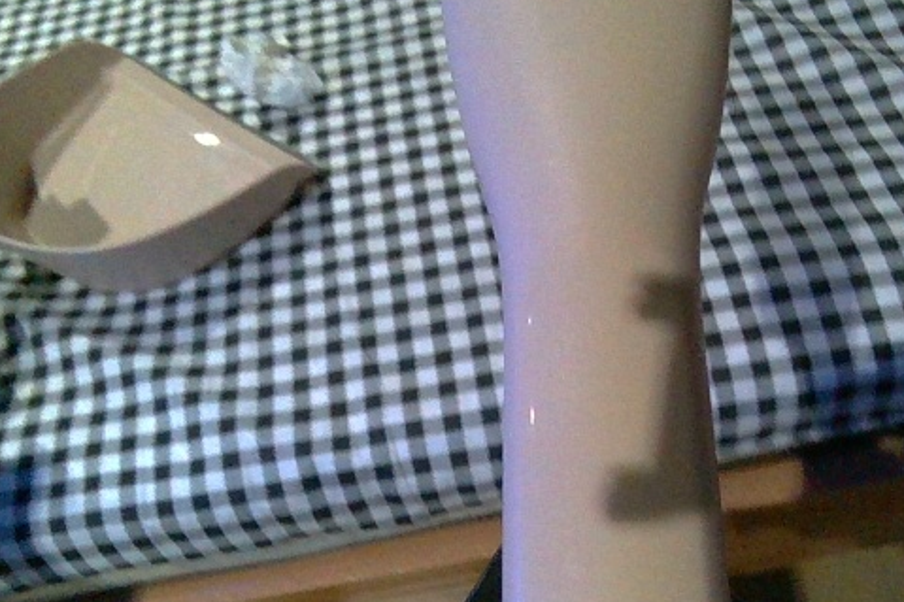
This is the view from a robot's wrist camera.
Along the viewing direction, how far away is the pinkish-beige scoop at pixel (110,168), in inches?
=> around 20.8 in
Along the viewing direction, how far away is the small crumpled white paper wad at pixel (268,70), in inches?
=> around 20.6 in
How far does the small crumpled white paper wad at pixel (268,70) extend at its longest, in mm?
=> around 68 mm
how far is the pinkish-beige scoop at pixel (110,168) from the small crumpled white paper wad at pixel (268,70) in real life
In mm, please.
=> around 133 mm
